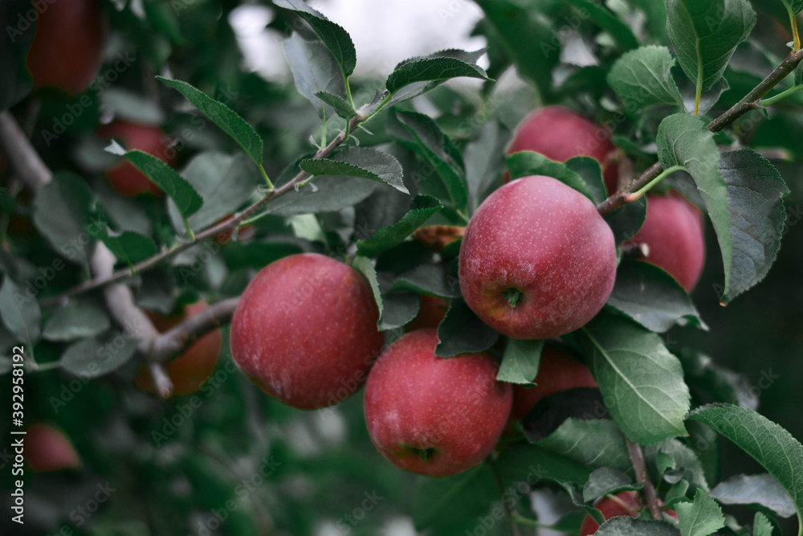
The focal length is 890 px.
[INFO] physical length of the cluster of apples (centimeters): 23.3
[INFO] the ripe red apple located at x=536, y=259 breadth (centimeters): 7.8
[INFO] width of the thin twig located at x=644, y=478 in scene (centimeters): 0.6
[INFO] the thin twig located at x=644, y=478 z-depth (centimeters): 44.0
[INFO] the light green leaf located at x=637, y=378 grasp width (centimeters): 4.1
